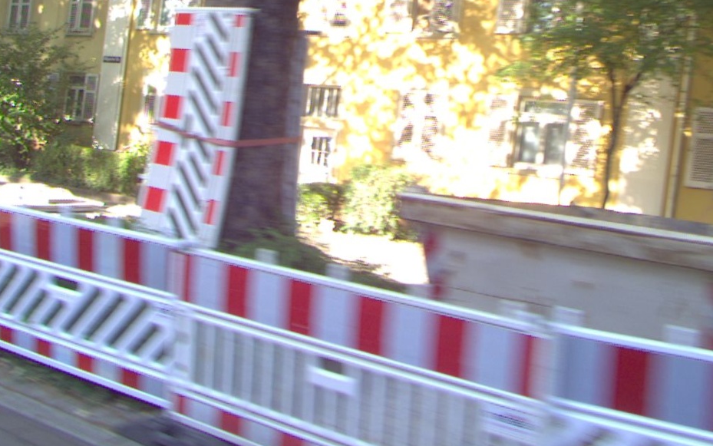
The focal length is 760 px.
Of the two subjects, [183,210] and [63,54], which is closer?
[183,210]

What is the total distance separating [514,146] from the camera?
1729 centimetres

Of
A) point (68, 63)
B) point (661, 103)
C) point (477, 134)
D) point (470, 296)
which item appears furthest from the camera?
point (68, 63)

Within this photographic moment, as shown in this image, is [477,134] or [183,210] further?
[477,134]

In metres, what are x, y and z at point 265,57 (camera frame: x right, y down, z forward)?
(-0.77, -1.35, 6.38)

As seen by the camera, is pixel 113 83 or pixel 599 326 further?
pixel 113 83

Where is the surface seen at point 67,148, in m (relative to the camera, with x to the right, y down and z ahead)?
(-8.29, -2.07, 21.82)

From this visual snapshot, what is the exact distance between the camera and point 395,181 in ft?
52.6

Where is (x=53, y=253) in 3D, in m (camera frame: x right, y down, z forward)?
(-1.87, 0.18, 4.72)

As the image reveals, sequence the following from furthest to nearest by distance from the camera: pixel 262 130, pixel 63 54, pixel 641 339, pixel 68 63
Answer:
pixel 68 63
pixel 63 54
pixel 262 130
pixel 641 339

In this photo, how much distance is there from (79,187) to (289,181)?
14.2m

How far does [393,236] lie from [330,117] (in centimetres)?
653

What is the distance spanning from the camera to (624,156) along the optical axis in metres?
15.9

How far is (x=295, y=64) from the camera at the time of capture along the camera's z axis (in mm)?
6947

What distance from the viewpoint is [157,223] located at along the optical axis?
21.7 ft

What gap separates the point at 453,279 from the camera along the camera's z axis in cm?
418

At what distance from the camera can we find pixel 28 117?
74.3 feet

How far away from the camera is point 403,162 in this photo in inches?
733

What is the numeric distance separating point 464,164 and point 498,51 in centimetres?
267

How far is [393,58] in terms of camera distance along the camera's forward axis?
62.0ft

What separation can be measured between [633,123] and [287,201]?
10.8 meters

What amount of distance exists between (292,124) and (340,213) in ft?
33.3

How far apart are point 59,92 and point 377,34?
10213 millimetres
